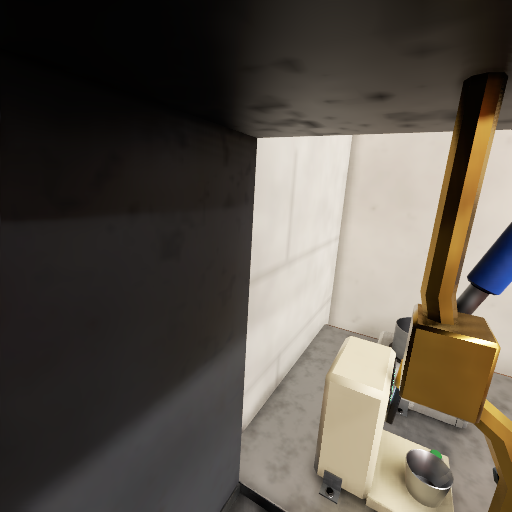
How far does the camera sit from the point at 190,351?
0.313 metres

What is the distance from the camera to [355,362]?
51.7 centimetres

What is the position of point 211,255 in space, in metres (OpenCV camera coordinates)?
(-0.050, -0.001, 0.317)

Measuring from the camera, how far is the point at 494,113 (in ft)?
0.456

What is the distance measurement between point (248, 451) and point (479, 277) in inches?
22.46

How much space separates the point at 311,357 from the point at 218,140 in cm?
78.7

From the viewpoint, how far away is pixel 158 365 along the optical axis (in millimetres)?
273

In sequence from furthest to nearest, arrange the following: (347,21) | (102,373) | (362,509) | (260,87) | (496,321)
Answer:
(496,321)
(362,509)
(102,373)
(260,87)
(347,21)

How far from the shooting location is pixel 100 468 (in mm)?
234

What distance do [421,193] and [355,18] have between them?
1000 millimetres

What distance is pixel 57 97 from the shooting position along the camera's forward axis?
0.539 feet

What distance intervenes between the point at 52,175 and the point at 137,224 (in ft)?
0.220

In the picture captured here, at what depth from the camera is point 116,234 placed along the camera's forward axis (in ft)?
0.694

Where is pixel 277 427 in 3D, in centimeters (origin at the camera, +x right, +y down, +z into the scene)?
(4.8, 38.4, 63.6)

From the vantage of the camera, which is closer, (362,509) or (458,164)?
(458,164)

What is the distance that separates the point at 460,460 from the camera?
58.2 cm

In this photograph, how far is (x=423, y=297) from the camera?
6.75 inches

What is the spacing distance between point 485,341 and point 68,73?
27.6 cm

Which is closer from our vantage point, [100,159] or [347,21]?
[347,21]

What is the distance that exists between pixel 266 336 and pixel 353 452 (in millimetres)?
263

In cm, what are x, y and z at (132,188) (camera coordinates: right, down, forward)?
(-9.4, -5.1, 21.7)

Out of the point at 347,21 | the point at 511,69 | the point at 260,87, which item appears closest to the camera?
the point at 347,21

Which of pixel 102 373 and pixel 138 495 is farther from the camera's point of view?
pixel 138 495
